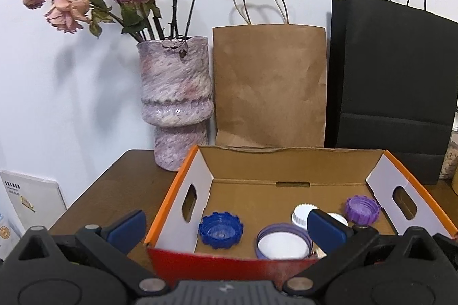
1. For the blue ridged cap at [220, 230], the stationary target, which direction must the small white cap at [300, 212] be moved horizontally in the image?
Left.
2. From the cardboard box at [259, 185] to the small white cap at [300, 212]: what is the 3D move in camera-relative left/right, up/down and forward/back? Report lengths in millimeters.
Right 46 mm, down 26 mm, back 94 mm.
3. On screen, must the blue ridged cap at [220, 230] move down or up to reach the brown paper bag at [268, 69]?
Up.
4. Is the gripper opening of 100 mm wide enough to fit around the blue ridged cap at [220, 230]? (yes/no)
Yes.
